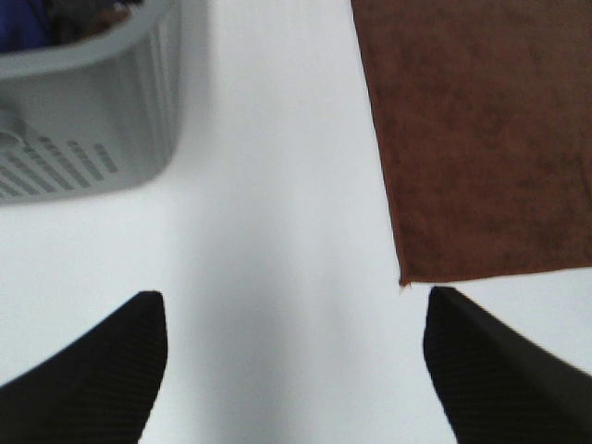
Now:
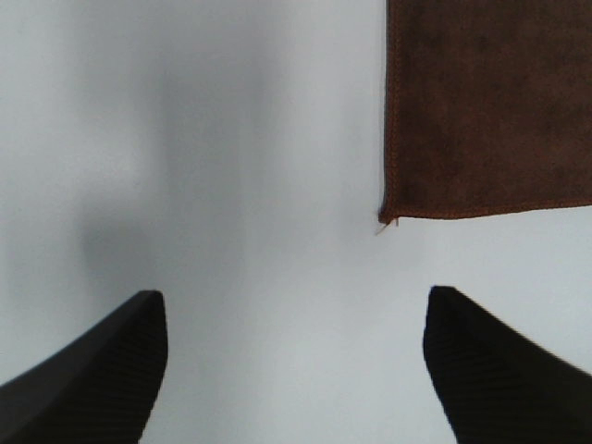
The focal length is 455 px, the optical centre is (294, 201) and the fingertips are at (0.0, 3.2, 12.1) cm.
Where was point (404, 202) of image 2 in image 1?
[412, 274]
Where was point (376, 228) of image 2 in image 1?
[398, 290]
